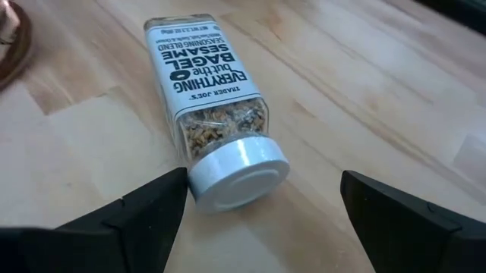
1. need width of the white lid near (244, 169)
Somewhere near 40 mm.
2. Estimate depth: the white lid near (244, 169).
It's roughly 94 mm from the lens.
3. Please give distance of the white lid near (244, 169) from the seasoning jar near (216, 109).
About 29 mm apart.
